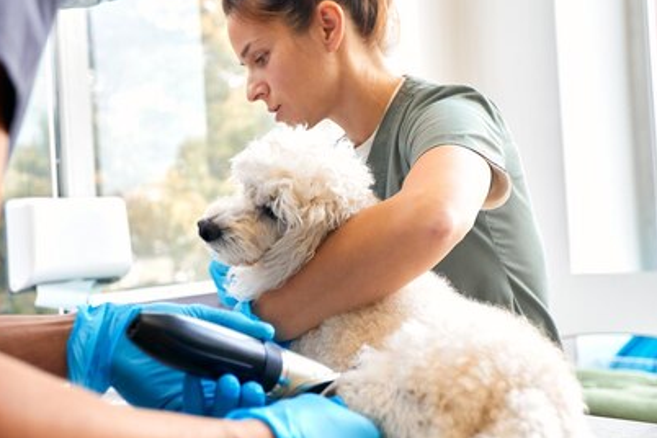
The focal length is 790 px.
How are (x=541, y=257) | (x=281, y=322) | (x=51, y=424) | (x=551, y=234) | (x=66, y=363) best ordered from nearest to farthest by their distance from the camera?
(x=51, y=424) < (x=66, y=363) < (x=281, y=322) < (x=541, y=257) < (x=551, y=234)

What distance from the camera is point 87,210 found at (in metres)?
1.58

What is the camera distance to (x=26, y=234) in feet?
4.88

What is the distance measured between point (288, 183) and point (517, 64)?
188 cm

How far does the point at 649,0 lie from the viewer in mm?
2803

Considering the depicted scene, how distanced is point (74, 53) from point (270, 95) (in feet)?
2.72

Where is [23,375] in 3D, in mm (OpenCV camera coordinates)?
(-131, 67, 332)

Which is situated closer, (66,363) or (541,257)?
(66,363)

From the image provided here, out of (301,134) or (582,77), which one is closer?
(301,134)

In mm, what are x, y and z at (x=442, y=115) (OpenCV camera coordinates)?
(167, -153, 1186)

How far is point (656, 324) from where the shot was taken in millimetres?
2182

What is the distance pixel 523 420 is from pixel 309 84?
36.9 inches

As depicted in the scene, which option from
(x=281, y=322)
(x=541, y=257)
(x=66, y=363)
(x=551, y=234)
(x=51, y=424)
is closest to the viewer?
(x=51, y=424)

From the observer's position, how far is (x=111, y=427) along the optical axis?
1.17 feet

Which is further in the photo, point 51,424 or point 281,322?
point 281,322

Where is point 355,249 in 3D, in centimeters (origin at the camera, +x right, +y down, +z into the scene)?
(3, 4, 94)

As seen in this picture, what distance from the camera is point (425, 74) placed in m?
2.80

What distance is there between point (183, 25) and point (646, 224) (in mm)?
1733

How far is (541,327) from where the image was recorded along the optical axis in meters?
1.30

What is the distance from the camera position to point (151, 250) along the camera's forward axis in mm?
2164

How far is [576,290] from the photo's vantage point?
7.75 feet

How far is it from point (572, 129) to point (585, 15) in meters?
0.41

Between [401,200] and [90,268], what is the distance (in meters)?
0.84
